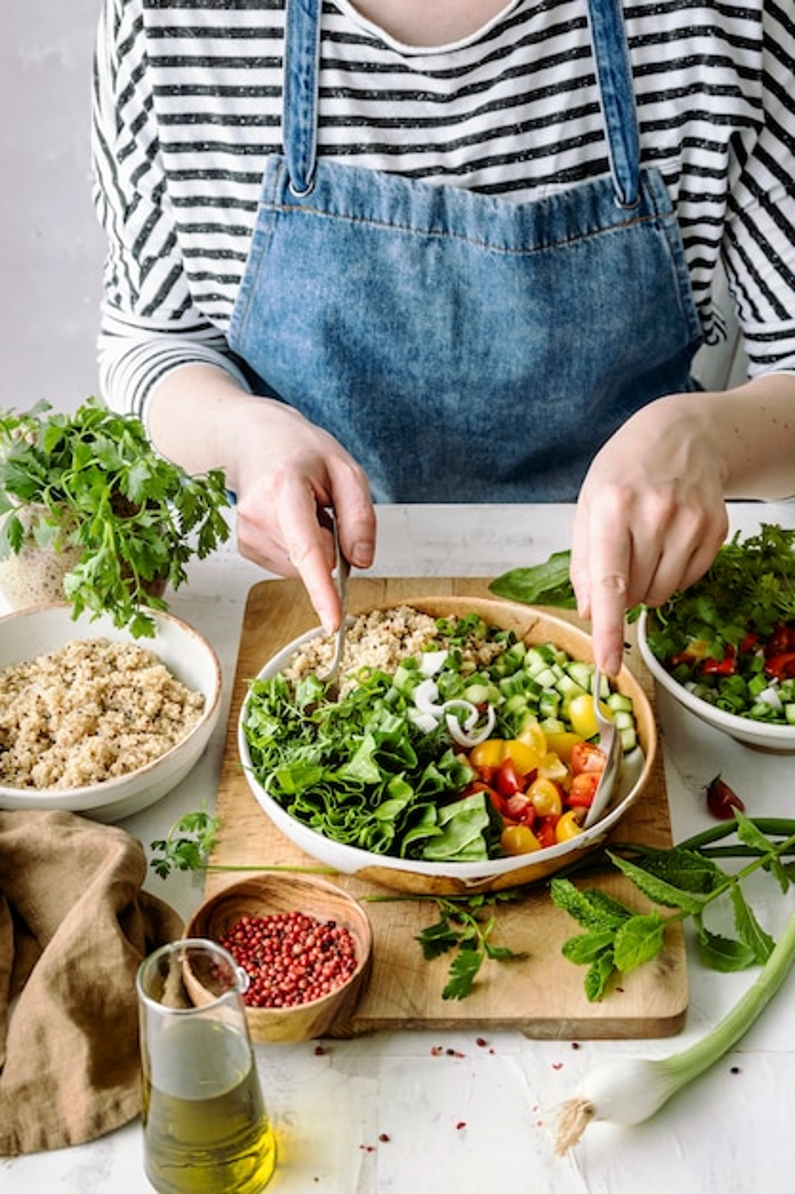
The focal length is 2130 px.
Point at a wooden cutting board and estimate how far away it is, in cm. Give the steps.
Pixel: (397, 922)
Edge pixels: (237, 666), (607, 1036)
Size in pixels = √((607 - 237)² + (1036 - 666)²) = 523 px
True size ≈ 32.9 cm
Depth = focal length · true size / size in pixels = 2130 · 32.9 / 523 = 134.0 cm
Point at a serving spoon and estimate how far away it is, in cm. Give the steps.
Pixel: (342, 590)
Edge pixels: (332, 512), (336, 699)
Size in pixels = √((336 - 332)² + (699 - 512)²) = 187 px
True size ≈ 13.2 cm
Depth = focal length · true size / size in pixels = 2130 · 13.2 / 187 = 150.4 cm
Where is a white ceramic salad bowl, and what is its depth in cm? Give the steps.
Pixel: (483, 868)
Edge pixels: (292, 842), (647, 700)
Size in pixels = √((647 - 292)² + (842 - 700)²) = 382 px
True size ≈ 24.6 cm
Depth = focal length · true size / size in pixels = 2130 · 24.6 / 382 = 137.2 cm
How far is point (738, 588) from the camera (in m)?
1.521
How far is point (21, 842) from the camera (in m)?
1.364
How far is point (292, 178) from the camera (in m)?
1.640
